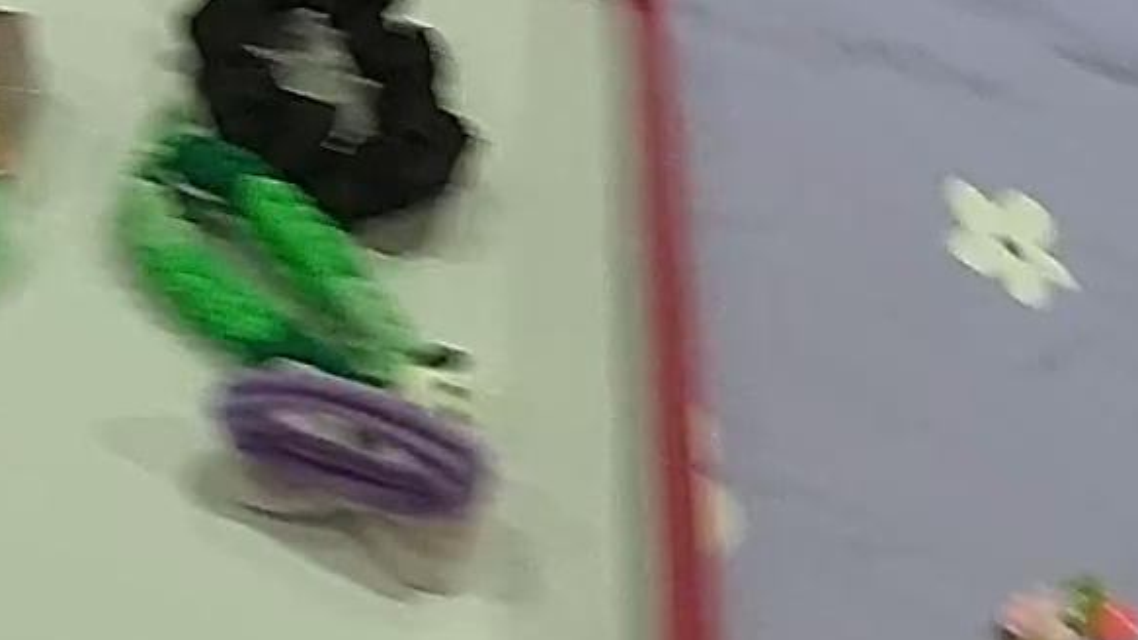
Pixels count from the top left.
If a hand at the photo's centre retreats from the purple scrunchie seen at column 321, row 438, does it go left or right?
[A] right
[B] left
A
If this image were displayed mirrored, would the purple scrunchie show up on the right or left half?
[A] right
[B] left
A
